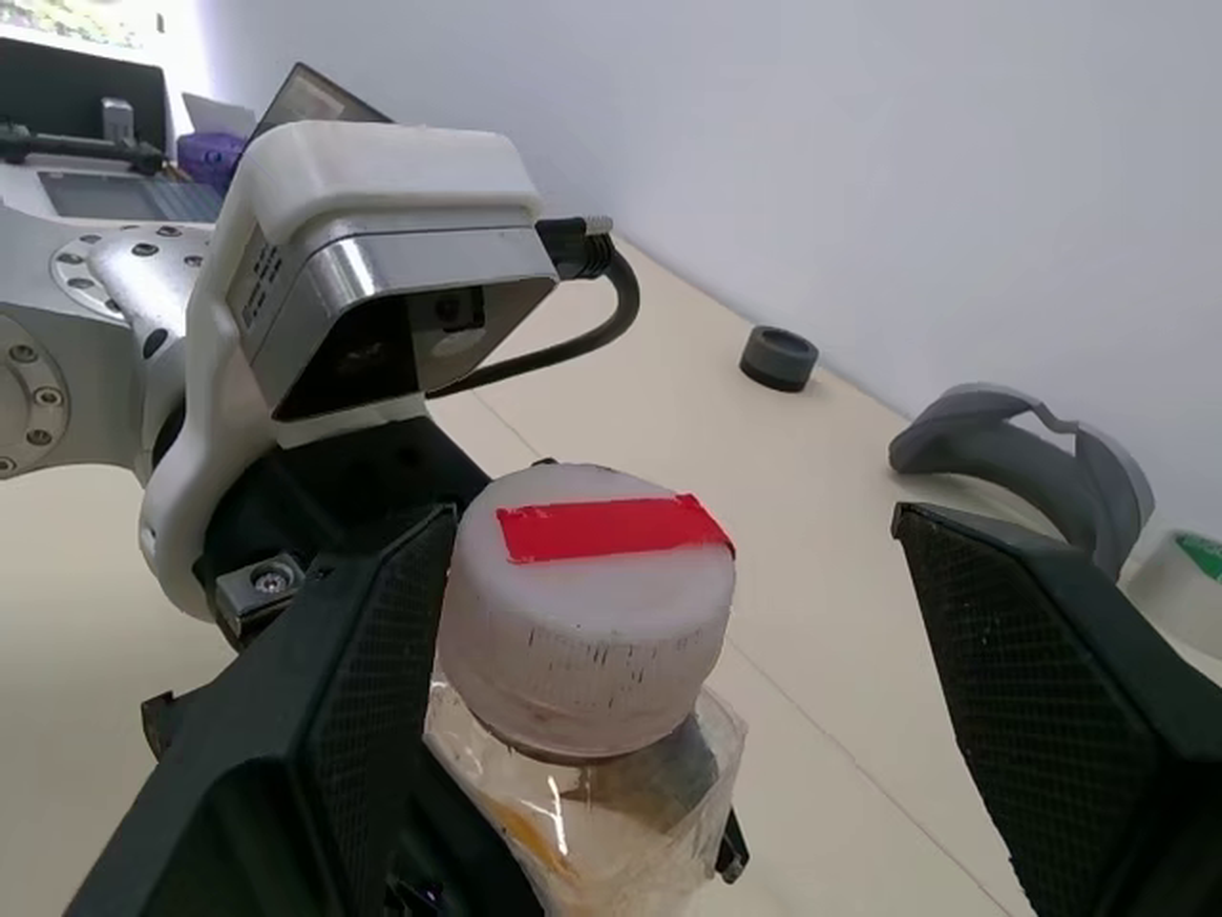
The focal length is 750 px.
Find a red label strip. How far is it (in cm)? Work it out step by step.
Location: (659, 524)
Edge pixels: (505, 533), (717, 524)
Size in the image = √((717 − 505)² + (533 − 524)²) = 212 px
Actual size ≈ 3.3 cm
Depth = focal length × actual size ÷ size in the image = 750 × 3.3 ÷ 212 = 11.7 cm
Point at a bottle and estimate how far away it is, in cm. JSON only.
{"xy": [579, 726], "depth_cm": 10.2}
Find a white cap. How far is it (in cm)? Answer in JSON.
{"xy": [583, 658], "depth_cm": 9.6}
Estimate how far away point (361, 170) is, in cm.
10.2
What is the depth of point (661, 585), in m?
0.104
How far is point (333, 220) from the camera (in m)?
0.101
